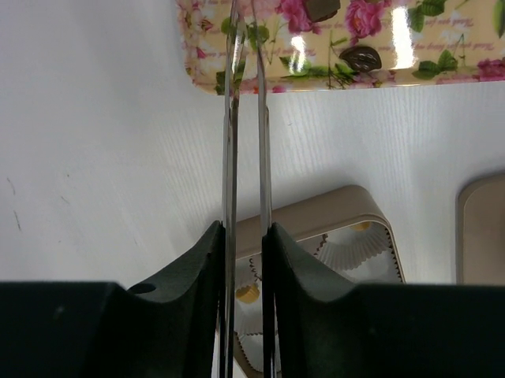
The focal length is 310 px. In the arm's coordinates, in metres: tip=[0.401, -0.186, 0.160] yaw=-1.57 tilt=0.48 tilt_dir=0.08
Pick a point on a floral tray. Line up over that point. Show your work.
Floral tray: at (442, 75)
Spot straight below the gripper: (254, 149)
Offset right in the image ≈ 0.145 m
Offset up in the image ≈ 0.065 m
Image right, in the arm's axes = (cos(yaw), sin(yaw)) = (cos(-1.57), sin(-1.57)) = (0.001, -1.000)
Image up, in the arm's axes = (-sin(yaw), cos(yaw)) = (1.000, 0.001)
Move = offset right × image right + offset up × image up = 0.145 × (0.001, -1.000) + 0.065 × (1.000, 0.001) = (0.065, -0.145) m
Target = tip + move = (0.401, -0.186) + (0.065, -0.145) = (0.466, -0.331) m
Length of the move = √(0.065² + (-0.145)²) = 0.159 m
Lined up already (within 0.02 m)? 0.159 ≥ 0.02, so no
